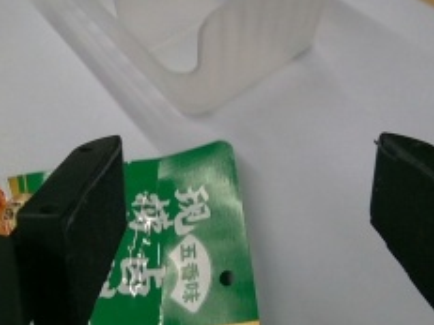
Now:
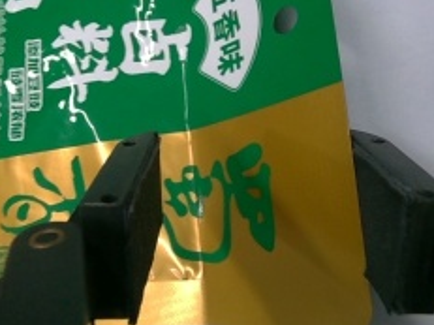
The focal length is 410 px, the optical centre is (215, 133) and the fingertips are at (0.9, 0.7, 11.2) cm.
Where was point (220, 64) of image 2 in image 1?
[184, 295]
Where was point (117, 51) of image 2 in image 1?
[116, 277]
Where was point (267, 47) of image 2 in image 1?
[215, 291]
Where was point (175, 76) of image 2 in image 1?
[153, 297]
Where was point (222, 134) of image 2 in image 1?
out of view
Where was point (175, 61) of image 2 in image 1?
[153, 287]
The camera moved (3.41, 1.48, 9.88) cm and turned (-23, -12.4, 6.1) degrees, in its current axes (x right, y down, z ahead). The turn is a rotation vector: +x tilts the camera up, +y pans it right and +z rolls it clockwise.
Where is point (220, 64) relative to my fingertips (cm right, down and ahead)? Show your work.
In image 1: (184, 295)
Lens distortion: small
Without the rotation = (184, 295) rotated by (23, 12.4, -6.1) degrees = (281, 121)
Shift in x = 281 − 220 = 61 px
Pixels from centre = 281 − 215 = 66 px
Depth = (focal length × move right − pixels from centre × move ahead) / shift = (410 × 3.41 − 66 × 9.88) / 61 = (1398.1 − 652.08) / 61 = 746.02 / 61 = 12.2 cm
Right of the camera = (x − centre x) × depth / focal length = (220 − 215) × 12.2 / 410 = 0.1 cm
Down from the camera = (y − centre y) × depth / focal length = (64 − 133) × 12.2 / 410 = -2.1 cm
From the fingertips = (right, down, depth) − fingertips = (0.1, -2.1, 12.2) − (0.9, 0.7, 11.2) = (-0.8, -2.8, 1.0) cm
Between the fingers? no
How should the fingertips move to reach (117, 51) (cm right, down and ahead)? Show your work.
In image 1: (116, 277)
Lens distortion: small
Without the rotation = (116, 277) rotated by (23, 12.4, -6.1) degrees = (217, 109)
Shift in x = 217 − 117 = 100 px
Pixels from centre = 217 − 215 = 2 px
Depth = (focal length × move right − pixels from centre × move ahead) / shift = (410 × 3.41 − 2 × 9.88) / 100 = (1398.1 − 19.76) / 100 = 1378.34 / 100 = 13.8 cm
Right of the camera = (x − centre x) × depth / focal length = (117 − 215) × 13.8 / 410 = -3.3 cm
Down from the camera = (y − centre y) × depth / focal length = (51 − 133) × 13.8 / 410 = -2.8 cm
From the fingertips = (right, down, depth) − fingertips = (-3.3, -2.8, 13.8) − (0.9, 0.7, 11.2) = (-4.2, -3.5, 2.6) cm
Between the fingers? no
